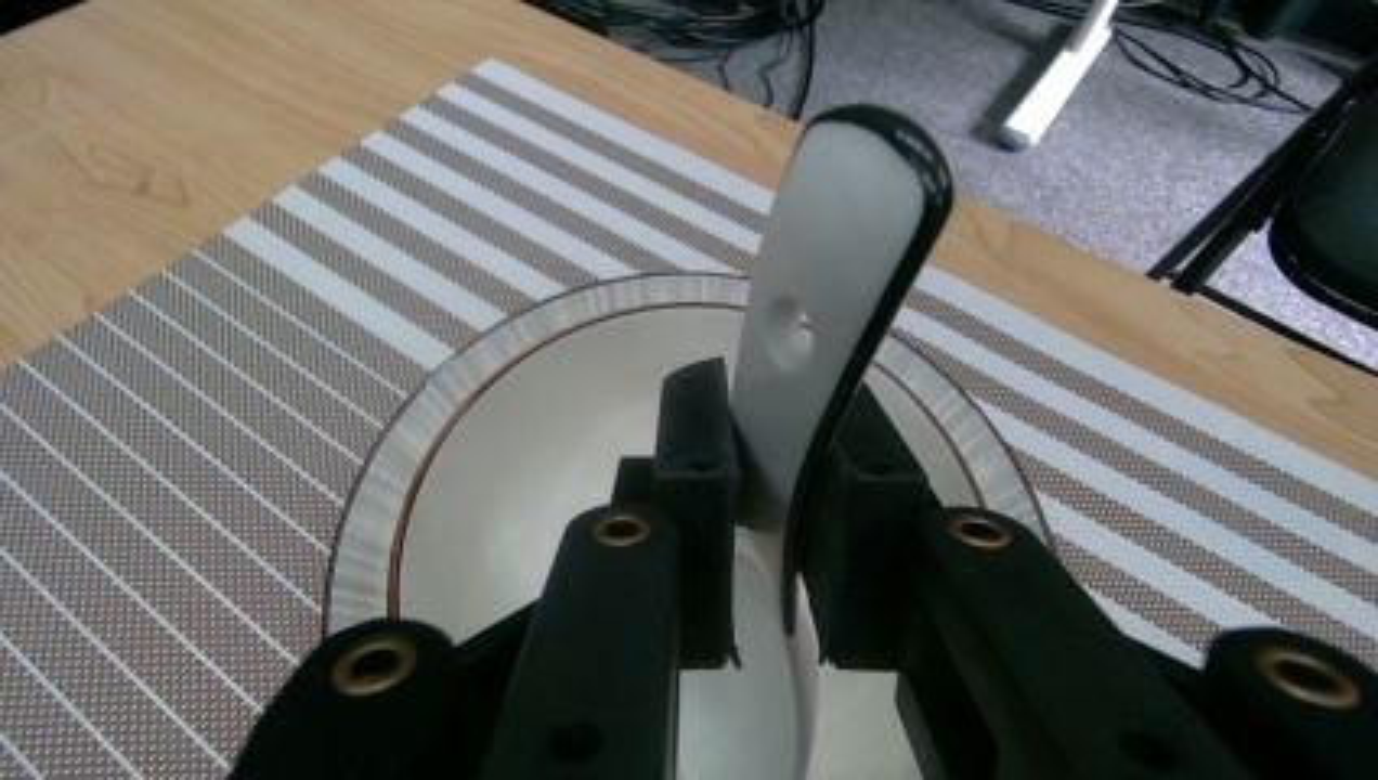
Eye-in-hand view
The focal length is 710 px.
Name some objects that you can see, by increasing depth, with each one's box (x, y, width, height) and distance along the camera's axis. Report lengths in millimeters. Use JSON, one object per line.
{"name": "striped placemat", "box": [0, 62, 1378, 715], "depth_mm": 214}
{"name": "black chair", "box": [1147, 55, 231, 309], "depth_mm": 593}
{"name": "black cable", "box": [1008, 0, 302, 114], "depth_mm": 1507}

